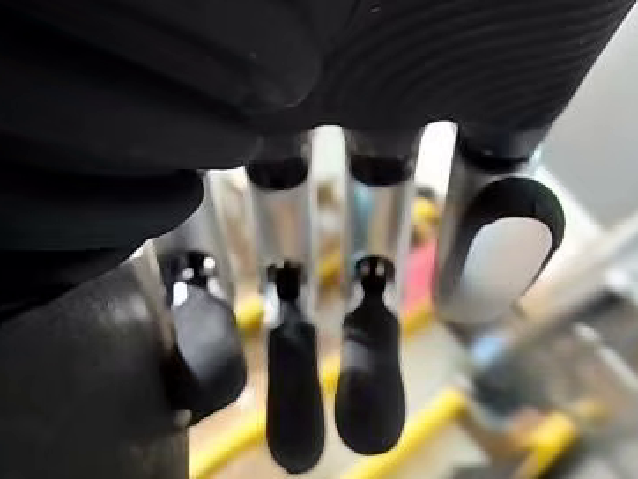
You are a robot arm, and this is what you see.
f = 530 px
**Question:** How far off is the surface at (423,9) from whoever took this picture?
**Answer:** It's about 0.067 metres away.

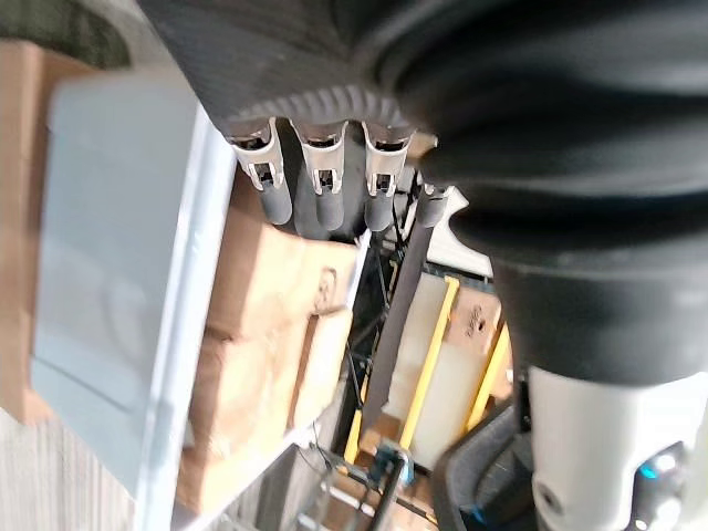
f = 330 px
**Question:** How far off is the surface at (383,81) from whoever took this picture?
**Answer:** It's about 0.068 metres away.

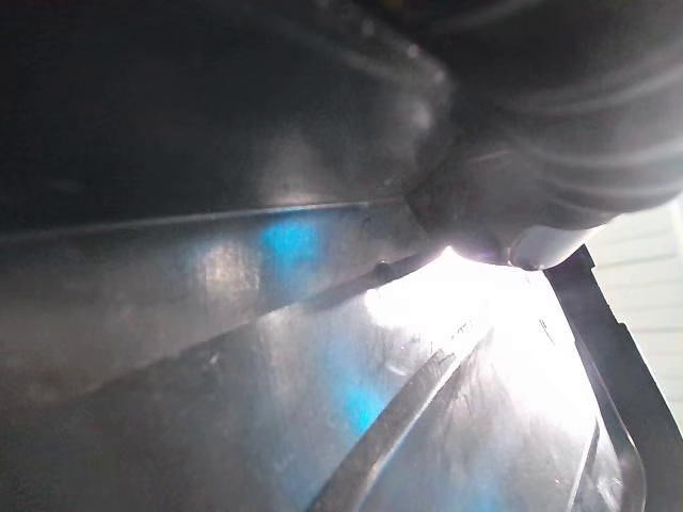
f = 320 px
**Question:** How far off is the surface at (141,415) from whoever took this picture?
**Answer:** It's about 0.065 metres away.

